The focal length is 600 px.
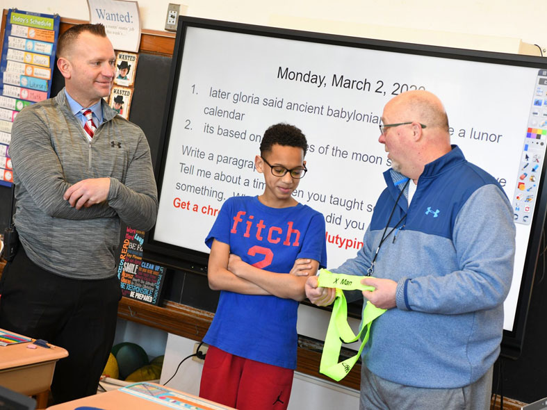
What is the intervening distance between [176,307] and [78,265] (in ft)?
4.90

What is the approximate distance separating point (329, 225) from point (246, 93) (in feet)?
2.85

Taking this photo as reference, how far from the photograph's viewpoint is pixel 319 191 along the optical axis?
3111 millimetres

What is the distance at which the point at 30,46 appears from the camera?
13.5ft

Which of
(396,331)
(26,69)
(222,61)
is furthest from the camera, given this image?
(26,69)

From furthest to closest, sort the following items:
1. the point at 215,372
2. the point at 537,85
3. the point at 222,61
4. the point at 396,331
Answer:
the point at 222,61, the point at 537,85, the point at 215,372, the point at 396,331

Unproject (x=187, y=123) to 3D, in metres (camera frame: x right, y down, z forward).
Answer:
(-0.49, -0.47, 3.43)

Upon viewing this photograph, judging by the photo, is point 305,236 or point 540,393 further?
point 540,393

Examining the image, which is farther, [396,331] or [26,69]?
[26,69]

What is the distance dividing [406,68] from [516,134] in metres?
0.61

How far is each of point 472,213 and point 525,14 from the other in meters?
1.74

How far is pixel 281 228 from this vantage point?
226 cm

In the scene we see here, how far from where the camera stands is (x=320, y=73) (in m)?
3.13

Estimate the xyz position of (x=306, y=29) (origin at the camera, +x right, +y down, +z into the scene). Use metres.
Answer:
(0.18, -0.97, 3.30)

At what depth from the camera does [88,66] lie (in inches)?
91.1

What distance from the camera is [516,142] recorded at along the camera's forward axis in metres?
2.73

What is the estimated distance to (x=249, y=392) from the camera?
2.15 meters

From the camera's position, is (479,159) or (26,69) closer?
(479,159)

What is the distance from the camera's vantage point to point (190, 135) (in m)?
3.42

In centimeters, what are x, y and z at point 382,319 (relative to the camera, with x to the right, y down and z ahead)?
(33, 35, 181)

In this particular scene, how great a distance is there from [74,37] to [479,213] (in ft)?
5.48

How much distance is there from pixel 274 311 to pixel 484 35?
1834 mm

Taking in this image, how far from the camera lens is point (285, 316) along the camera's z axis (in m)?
2.22
